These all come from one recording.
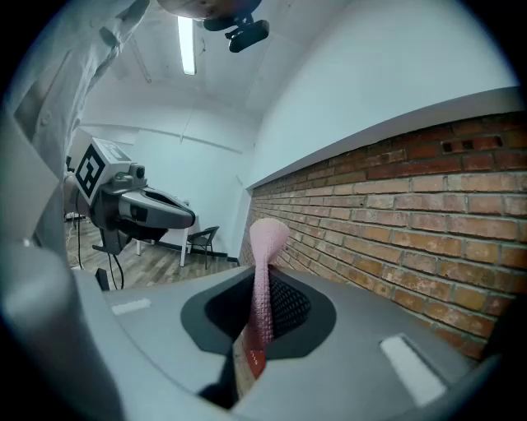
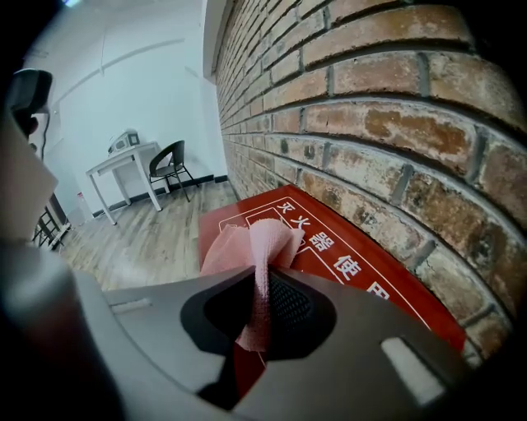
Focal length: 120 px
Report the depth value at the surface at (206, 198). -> 4.5 ft
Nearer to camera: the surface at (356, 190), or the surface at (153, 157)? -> the surface at (356, 190)
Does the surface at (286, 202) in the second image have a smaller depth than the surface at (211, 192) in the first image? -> yes
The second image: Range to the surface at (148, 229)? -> 3.2 ft
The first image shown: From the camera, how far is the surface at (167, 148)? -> 6.2 ft
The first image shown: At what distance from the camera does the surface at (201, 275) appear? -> 5.1 ft
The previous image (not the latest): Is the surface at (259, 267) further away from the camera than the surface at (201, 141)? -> no
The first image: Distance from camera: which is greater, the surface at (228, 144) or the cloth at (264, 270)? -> the surface at (228, 144)
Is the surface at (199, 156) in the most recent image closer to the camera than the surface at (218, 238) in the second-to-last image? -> yes
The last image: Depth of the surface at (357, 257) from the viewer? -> 0.3 ft
